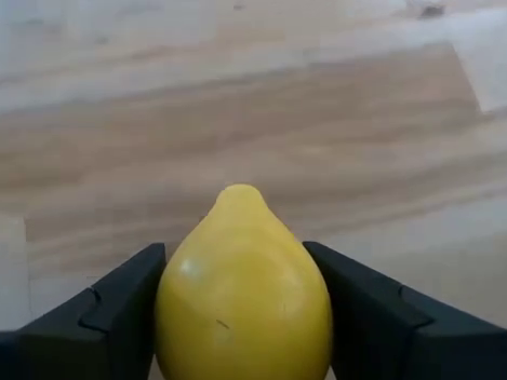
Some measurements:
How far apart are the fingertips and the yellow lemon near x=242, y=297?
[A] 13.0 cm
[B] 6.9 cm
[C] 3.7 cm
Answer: C
